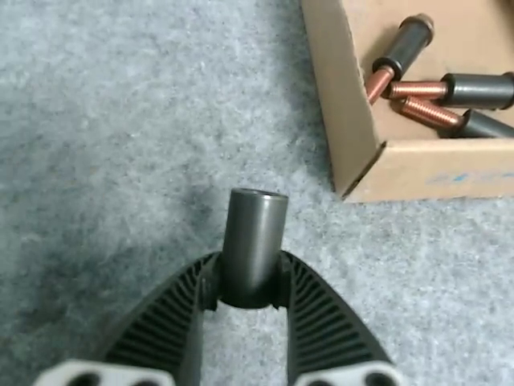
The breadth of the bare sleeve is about 0.018 m.
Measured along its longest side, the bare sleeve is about 0.038 m.
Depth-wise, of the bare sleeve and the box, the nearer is the bare sleeve.
